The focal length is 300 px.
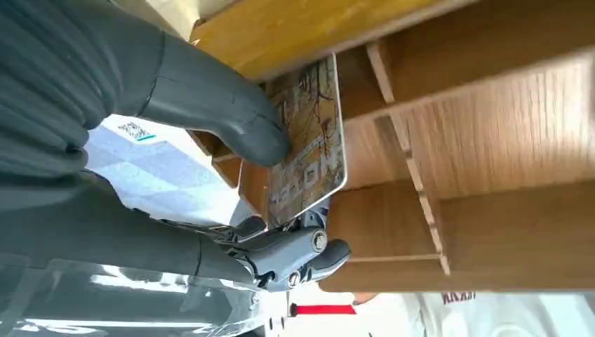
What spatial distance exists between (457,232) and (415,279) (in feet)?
0.159

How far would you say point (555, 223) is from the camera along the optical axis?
8.28 inches

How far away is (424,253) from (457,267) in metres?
0.031

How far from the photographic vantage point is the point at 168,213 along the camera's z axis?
2.369 meters

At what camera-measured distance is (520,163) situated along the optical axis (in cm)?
21.2

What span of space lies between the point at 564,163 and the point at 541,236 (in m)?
0.053

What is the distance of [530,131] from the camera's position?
191 mm

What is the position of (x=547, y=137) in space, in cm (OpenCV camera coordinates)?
(16.0, -2.1, 19.2)

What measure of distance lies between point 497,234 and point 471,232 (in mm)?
16

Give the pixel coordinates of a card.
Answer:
(309, 144)

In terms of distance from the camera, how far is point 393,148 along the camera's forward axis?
21.8 centimetres

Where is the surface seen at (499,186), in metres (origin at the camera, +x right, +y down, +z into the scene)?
(0.156, 0.012, 0.232)

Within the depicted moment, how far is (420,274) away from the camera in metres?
0.224

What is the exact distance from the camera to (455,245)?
226 mm

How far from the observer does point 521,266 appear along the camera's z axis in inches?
8.05
